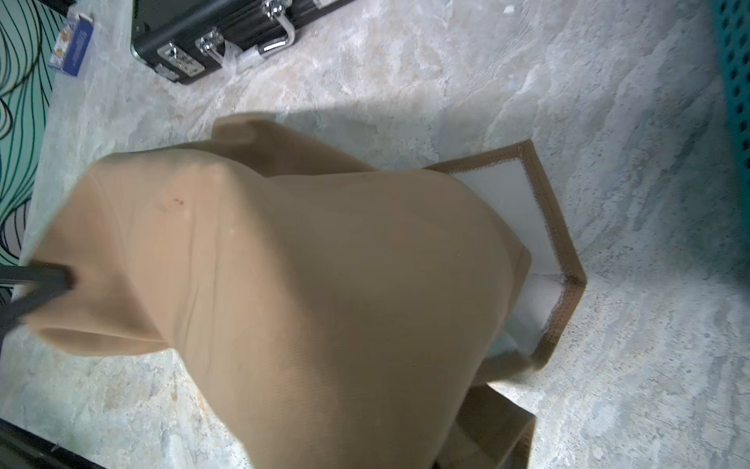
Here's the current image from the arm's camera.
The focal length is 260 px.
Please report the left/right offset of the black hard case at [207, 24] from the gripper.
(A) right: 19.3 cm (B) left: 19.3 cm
B
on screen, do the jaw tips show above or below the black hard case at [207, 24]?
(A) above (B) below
B
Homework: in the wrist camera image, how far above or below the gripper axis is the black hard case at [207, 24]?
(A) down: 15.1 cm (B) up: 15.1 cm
B
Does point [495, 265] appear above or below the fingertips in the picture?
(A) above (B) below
A
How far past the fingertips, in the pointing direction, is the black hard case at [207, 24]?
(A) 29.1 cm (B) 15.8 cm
A
